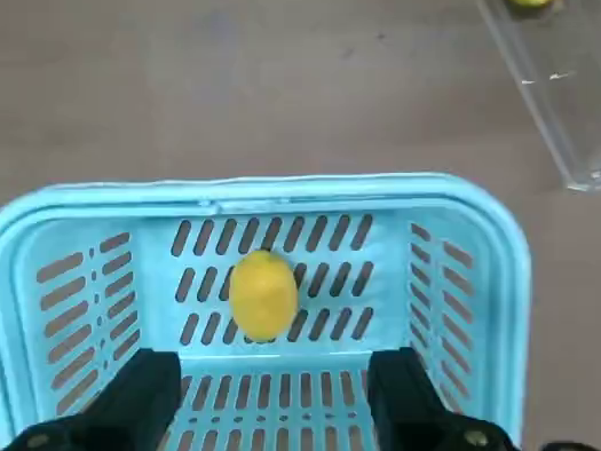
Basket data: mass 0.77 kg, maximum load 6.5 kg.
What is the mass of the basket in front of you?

0.77 kg

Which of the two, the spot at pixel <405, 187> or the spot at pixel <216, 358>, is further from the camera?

the spot at pixel <216, 358>

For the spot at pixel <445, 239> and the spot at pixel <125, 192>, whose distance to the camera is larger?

the spot at pixel <445, 239>

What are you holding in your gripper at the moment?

Nothing

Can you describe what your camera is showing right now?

A yellow, lemon-like object is in a light blue slotted plastic basket between two black gripper fingers, with part of a clear container at the top right on a brownish surface.

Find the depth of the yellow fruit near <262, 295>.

38.3cm

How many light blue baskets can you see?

One

